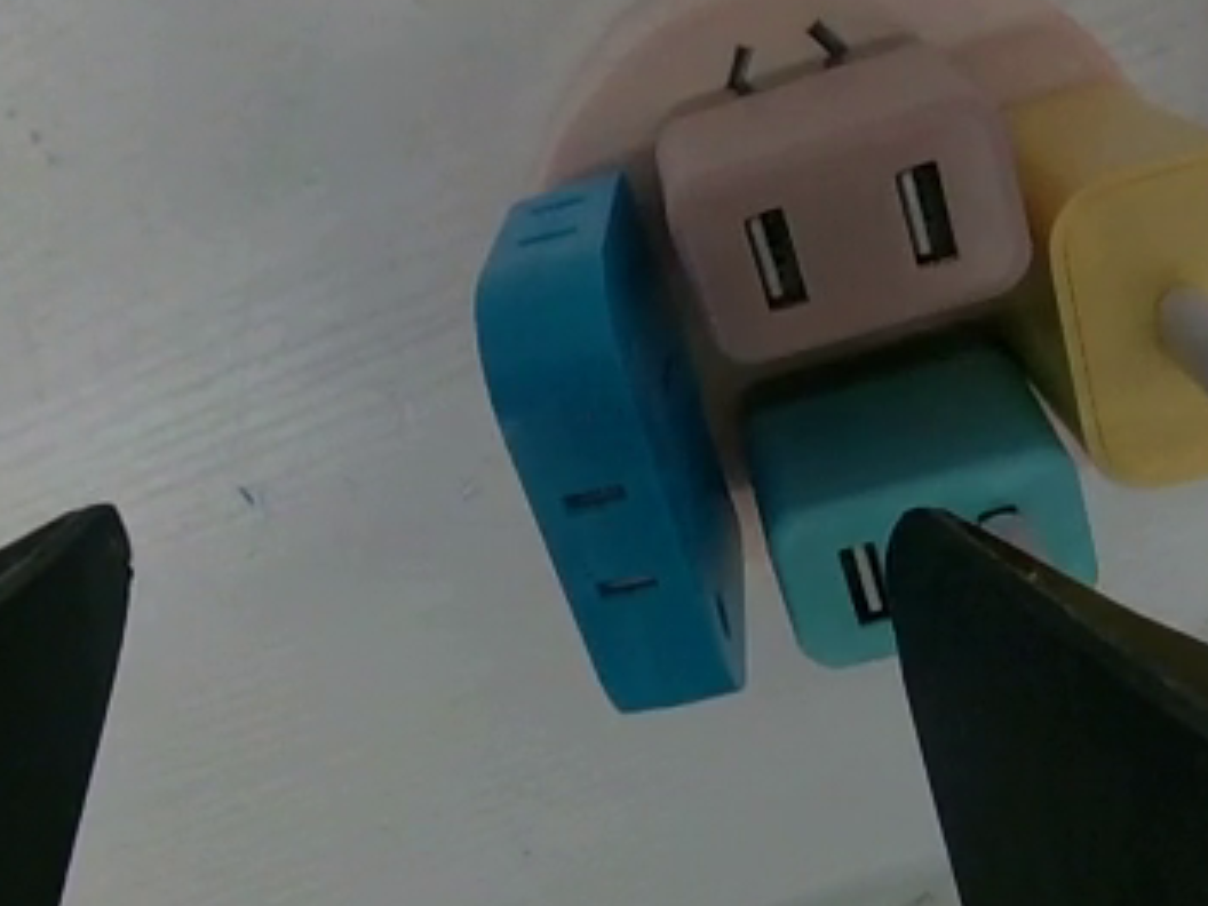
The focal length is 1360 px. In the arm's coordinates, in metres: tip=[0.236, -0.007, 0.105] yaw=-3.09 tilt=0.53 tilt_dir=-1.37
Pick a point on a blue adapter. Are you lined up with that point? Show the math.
Blue adapter: at (585, 358)
Spot straight below the gripper: (516, 493)
Error right in the picture ≈ 0.008 m
Error up in the picture ≈ 0.017 m
Picture right, in the arm's axes = (cos(yaw), sin(yaw)) = (cos(-3.09), sin(-3.09)) = (-0.999, -0.052)
Picture up, in the arm's axes = (-sin(yaw), cos(yaw)) = (0.052, -0.999)
Move = error right × picture right + error up × picture up = 0.008 × (-0.999, -0.052) + 0.017 × (0.052, -0.999) = (-0.007, -0.017) m
Goal = tip + move = (0.236, -0.007) + (-0.007, -0.017) = (0.229, -0.024) m
Length of the move = √((-0.007)² + (-0.017)²) = 0.018 m
Lined up (within 0.02 m)? 0.018 < 0.02, so yes
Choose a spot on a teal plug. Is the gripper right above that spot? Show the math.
Teal plug: at (938, 427)
Spot straight below the gripper: (516, 493)
Error right in the picture ≈ 0.054 m
Error up in the picture ≈ 0.000 m
Picture right, in the arm's axes = (cos(yaw), sin(yaw)) = (cos(-3.09), sin(-3.09)) = (-0.999, -0.052)
Picture up, in the arm's axes = (-sin(yaw), cos(yaw)) = (0.052, -0.999)
Move = error right × picture right + error up × picture up = 0.054 × (-0.999, -0.052) + 0.000 × (0.052, -0.999) = (-0.054, -0.003) m
Goal = tip + move = (0.236, -0.007) + (-0.054, -0.003) = (0.182, -0.010) m
Length of the move = √((-0.054)² + (-0.003)²) = 0.054 m
Lined up (within 0.02 m)? 0.054 ≥ 0.02, so no
